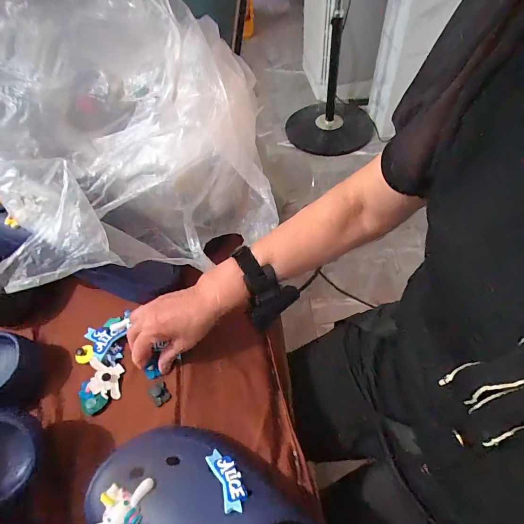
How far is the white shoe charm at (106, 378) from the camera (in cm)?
42.4
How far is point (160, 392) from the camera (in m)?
0.408
